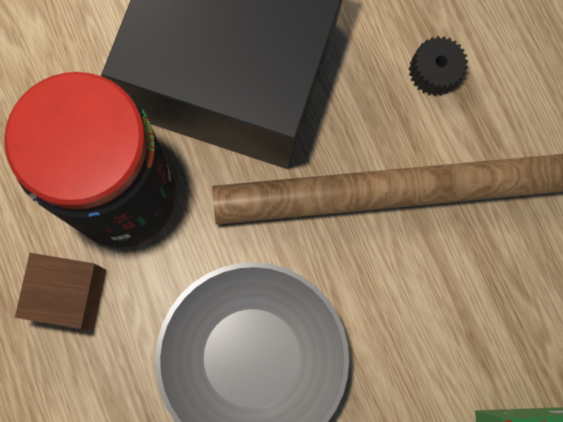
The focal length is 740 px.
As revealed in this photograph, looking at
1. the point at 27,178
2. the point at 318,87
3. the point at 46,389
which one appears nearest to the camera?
the point at 27,178

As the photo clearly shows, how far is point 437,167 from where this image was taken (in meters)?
0.472

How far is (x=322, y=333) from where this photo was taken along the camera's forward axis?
454mm

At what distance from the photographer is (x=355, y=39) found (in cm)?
50.7

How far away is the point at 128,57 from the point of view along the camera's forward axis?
419 millimetres

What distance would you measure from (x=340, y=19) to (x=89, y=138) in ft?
0.764

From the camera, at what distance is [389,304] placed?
47.6cm

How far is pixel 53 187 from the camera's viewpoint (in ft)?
1.106

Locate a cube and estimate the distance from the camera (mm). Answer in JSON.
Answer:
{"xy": [60, 292], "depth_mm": 430}

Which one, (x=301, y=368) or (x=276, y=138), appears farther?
(x=301, y=368)

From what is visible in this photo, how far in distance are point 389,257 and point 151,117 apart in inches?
6.96

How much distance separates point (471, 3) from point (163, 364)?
0.319m

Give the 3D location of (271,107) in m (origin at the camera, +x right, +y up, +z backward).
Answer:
(-0.005, 0.058, -0.418)

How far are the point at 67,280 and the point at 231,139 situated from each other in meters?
0.130

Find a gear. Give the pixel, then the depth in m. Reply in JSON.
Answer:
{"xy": [438, 66], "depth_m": 0.486}

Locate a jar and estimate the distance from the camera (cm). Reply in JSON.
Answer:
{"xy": [91, 158], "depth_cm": 34.0}

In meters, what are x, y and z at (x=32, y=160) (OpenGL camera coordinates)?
(-0.113, 0.023, -0.339)

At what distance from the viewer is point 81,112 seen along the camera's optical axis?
13.53 inches

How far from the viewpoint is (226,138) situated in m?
0.463

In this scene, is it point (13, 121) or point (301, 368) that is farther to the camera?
point (301, 368)

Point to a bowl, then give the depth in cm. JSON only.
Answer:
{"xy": [252, 349], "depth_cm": 46.3}
